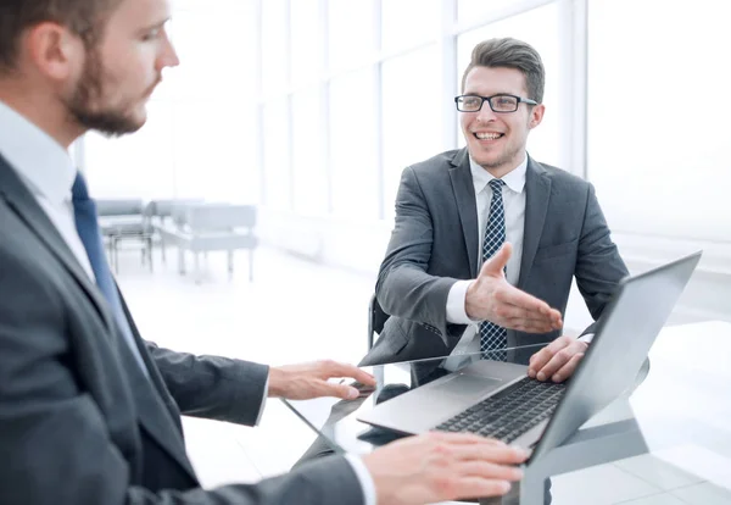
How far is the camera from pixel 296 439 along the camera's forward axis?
2893 mm

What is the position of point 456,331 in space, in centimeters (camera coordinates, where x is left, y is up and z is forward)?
(-20, -17, 151)

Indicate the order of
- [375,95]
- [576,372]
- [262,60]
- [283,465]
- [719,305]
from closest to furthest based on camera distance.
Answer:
[576,372] → [283,465] → [719,305] → [375,95] → [262,60]

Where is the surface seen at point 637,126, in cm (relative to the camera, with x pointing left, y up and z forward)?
(-145, 67, 364)

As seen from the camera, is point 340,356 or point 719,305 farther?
point 340,356

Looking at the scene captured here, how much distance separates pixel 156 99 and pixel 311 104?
12.4 ft

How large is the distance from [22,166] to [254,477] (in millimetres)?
1994

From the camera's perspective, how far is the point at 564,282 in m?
1.77

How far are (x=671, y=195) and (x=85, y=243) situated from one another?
3.27 meters

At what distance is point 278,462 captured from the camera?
8.73ft

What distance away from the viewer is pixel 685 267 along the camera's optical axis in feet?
3.43

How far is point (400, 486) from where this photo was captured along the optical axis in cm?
71

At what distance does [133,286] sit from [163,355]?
644cm

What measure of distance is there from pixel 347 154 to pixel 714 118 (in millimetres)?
5366

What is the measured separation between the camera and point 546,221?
1.78 m

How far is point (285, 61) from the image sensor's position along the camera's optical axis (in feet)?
32.9

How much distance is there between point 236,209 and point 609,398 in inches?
270

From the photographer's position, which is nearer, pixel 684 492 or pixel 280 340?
pixel 684 492

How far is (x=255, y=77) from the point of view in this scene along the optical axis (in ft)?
38.6

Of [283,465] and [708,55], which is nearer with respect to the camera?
[283,465]

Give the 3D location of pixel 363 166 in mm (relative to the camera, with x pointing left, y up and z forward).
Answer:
(21, 974, 7766)

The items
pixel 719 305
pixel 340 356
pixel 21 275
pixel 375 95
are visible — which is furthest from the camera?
pixel 375 95

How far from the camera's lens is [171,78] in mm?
11703
